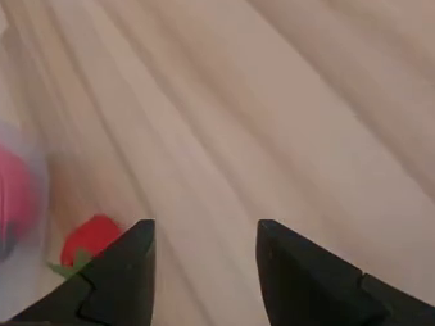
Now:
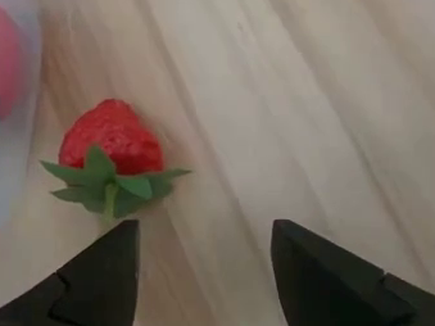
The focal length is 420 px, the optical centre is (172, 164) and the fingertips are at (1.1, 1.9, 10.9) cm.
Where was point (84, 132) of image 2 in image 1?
[78, 240]
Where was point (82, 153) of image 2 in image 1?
[75, 255]
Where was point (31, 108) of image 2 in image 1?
[43, 229]
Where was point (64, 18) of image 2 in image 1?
[64, 159]
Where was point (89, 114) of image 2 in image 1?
[82, 227]
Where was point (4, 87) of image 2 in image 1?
[22, 214]
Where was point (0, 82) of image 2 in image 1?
[19, 211]
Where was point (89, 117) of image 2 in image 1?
[82, 229]
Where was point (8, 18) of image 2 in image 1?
[24, 165]
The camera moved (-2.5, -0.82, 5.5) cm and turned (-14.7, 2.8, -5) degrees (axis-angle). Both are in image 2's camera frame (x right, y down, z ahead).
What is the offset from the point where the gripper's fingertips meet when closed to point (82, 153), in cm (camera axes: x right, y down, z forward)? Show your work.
Match in image 1: (75, 255)
Lens distortion: small
Without the rotation = (75, 255) rotated by (14.7, -2.8, 5) degrees = (52, 137)
Shift in x = 52 - 82 = -30 px
Pixels from centre = 52 - 172 = -120 px
Depth = (focal length × move right - pixels from centre × move ahead) / shift = (420 × (-2.5) - (-120) × 5.5) / (-30) = (-1050 - (-660)) / (-30) = -390 / (-30) = 13.0 cm
Right of the camera = (x - centre x) × depth / focal length = (82 - 172) × 13.0 / 420 = -2.8 cm
Down from the camera = (y - centre y) × depth / focal length = (153 - 164) × 13.0 / 420 = -0.3 cm
From the fingertips = (right, down, depth) - fingertips = (-2.8, -0.3, 13.0) - (1.1, 1.9, 10.9) = (-3.9, -2.2, 2.1) cm
Would closing now pinch that exact spot? no
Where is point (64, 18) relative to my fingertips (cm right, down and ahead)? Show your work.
Match in image 1: (64, 159)
Lens distortion: small
Without the rotation = (64, 159) rotated by (14.7, -2.8, 5) degrees = (43, 37)
Shift in x = 43 - 64 = -21 px
Pixels from centre = 43 - 172 = -129 px
Depth = (focal length × move right - pixels from centre × move ahead) / shift = (420 × (-2.5) - (-129) × 5.5) / (-21) = (-1050 - (-709.5)) / (-21) = -340.5 / (-21) = 16.2 cm
Right of the camera = (x - centre x) × depth / focal length = (64 - 172) × 16.2 / 420 = -4.2 cm
Down from the camera = (y - centre y) × depth / focal length = (18 - 164) × 16.2 / 420 = -5.6 cm
From the fingertips = (right, down, depth) - fingertips = (-4.2, -5.6, 16.2) - (1.1, 1.9, 10.9) = (-5.3, -7.5, 5.3) cm
Would closing now pinch that exact spot? no
